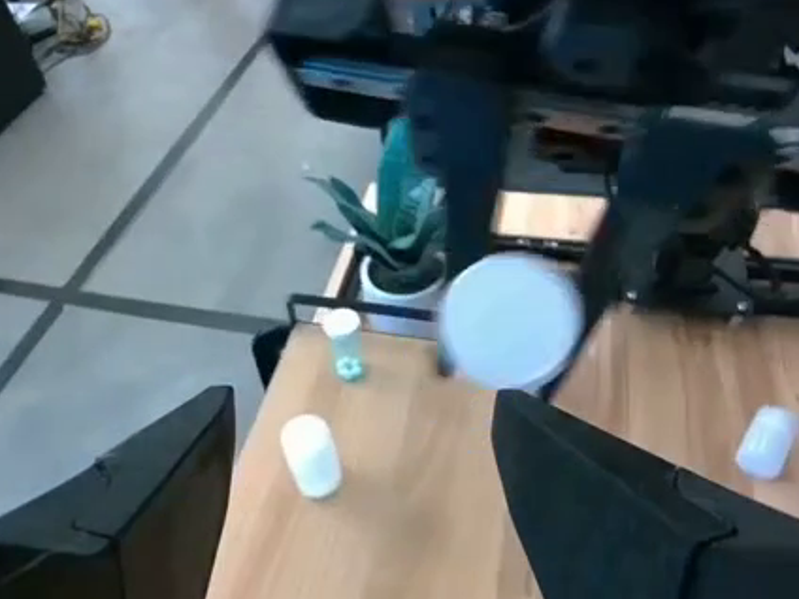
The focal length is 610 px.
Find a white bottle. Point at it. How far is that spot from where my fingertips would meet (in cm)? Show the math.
Where the fingertips would meet: at (377, 419), depth ≈ 11.0 cm
White bottle: at (771, 436), depth ≈ 52.8 cm
Forward = object depth - fingertip depth = 52.8 - 11.0 = 41.8 cm
Right of the fingertips ≈ 38.4 cm
Down from the fingertips ≈ 8.9 cm
Total distance = sqrt(forward^2 + right^2 + down^2) = sqrt(41.8^2 + 38.4^2 + 8.9^2) = 57.5 cm
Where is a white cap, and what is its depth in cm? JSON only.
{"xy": [340, 323], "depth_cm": 46.2}
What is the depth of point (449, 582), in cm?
37.7
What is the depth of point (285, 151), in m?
2.610
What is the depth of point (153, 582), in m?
0.065
